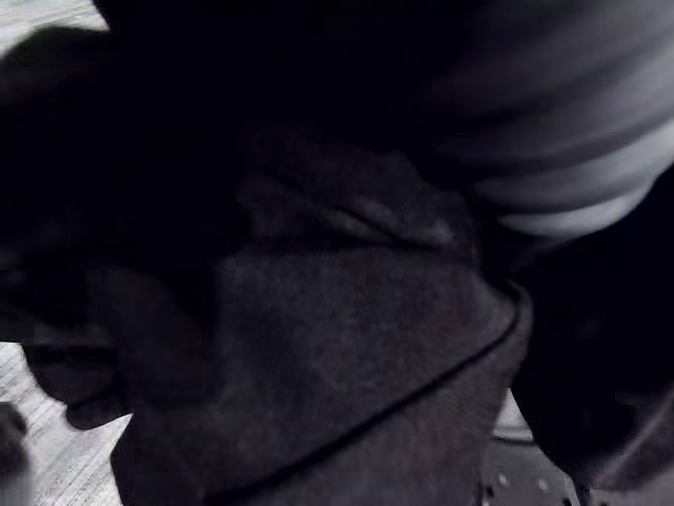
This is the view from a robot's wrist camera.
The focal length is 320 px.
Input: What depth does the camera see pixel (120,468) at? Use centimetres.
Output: Approx. 8 centimetres
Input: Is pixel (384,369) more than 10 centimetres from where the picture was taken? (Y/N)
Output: N
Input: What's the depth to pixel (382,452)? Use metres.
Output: Approx. 0.06 metres
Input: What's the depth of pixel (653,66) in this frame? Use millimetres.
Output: Approx. 82 millimetres
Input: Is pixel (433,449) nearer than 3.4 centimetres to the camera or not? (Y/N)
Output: N
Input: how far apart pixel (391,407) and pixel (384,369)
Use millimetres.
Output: Approx. 7 millimetres
